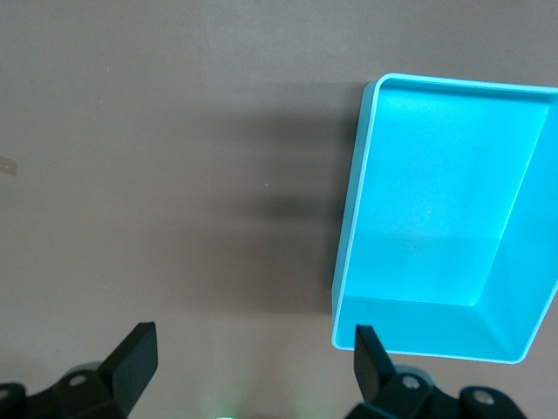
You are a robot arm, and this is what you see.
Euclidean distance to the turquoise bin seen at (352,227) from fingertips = 0.219 m
